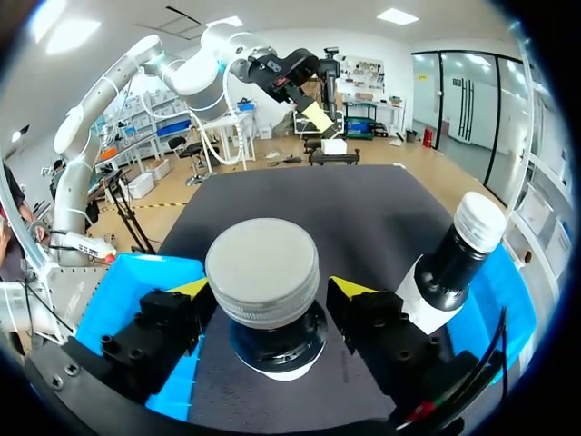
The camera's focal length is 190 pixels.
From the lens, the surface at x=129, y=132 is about 7.0 feet away.
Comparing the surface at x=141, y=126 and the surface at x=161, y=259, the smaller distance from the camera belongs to the surface at x=161, y=259.
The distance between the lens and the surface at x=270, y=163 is 8.7 feet.
